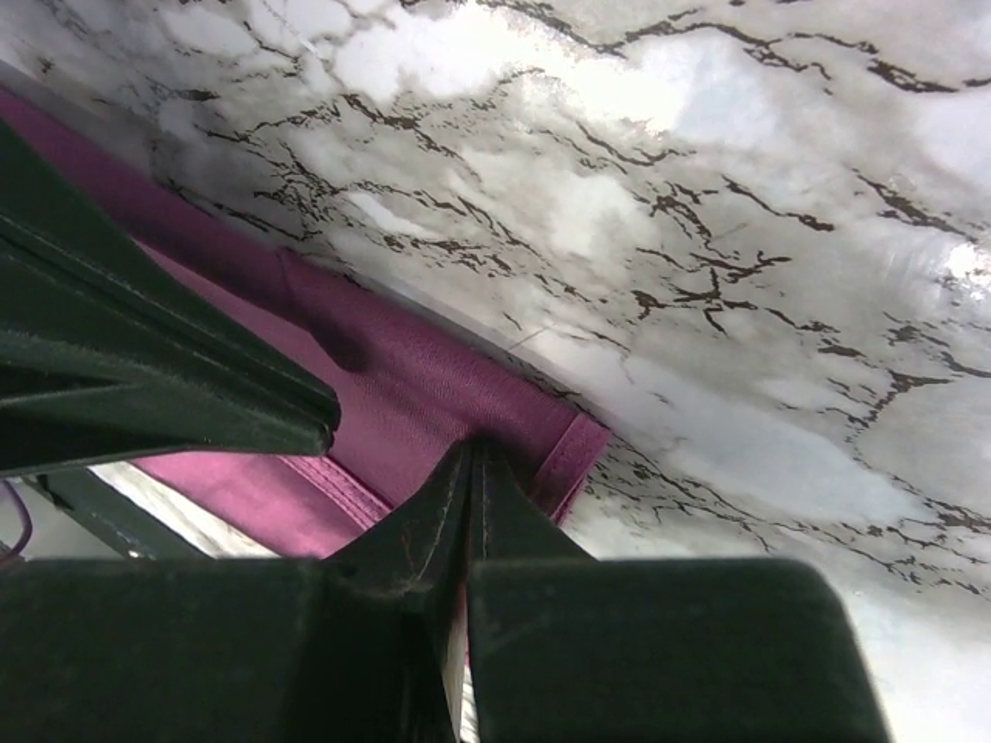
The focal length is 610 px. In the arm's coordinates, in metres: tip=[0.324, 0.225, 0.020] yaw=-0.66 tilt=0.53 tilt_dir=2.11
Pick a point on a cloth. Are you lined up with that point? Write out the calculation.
Cloth: pixel (418, 390)
Where the gripper would land: (487, 438)
Gap right in the picture ≈ -0.013 m
Gap up in the picture ≈ 0.017 m
Picture right, in the arm's axes = (cos(yaw), sin(yaw)) = (cos(-0.66), sin(-0.66)) = (0.790, -0.613)
Picture up, in the arm's axes = (-sin(yaw), cos(yaw)) = (0.613, 0.790)
Move = gap right * picture right + gap up * picture up = -0.013 * (0.790, -0.613) + 0.017 * (0.613, 0.790) = (0.000, 0.021) m
Target = tip + move = (0.324, 0.225) + (0.000, 0.021) = (0.324, 0.246) m
Length of the move = sqrt(0.000^2 + 0.021^2) = 0.021 m
Lined up (within 0.02 m)? 0.021 >= 0.02, so no
